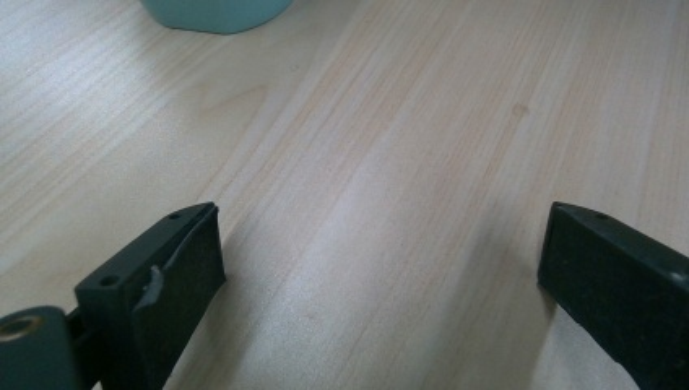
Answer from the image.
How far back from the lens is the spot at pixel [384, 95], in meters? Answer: 0.13
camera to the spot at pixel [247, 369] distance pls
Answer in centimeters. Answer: 9
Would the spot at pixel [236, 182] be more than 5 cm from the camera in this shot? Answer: yes
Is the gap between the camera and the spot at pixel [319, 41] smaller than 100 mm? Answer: no
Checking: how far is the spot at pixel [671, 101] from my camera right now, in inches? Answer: 5
